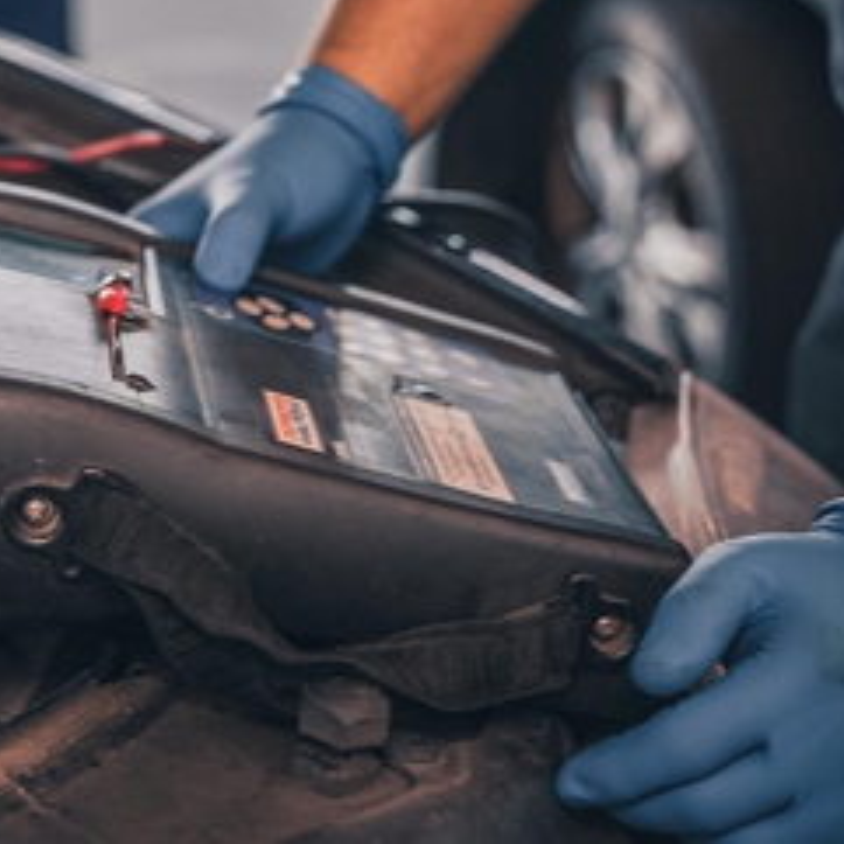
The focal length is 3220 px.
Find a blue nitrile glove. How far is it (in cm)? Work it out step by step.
Pixel: (285, 180)
Edge pixels: (183, 239), (390, 110)
Size in the image = √((390 − 183)² + (239 − 110)²) = 244 px
Actual size ≈ 10.5 cm
Distance = focal length × actual size / size in the image = 3220 × 10.5 / 244 = 138.6 cm
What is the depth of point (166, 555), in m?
1.051
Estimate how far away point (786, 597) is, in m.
1.091
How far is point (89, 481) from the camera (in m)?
1.052
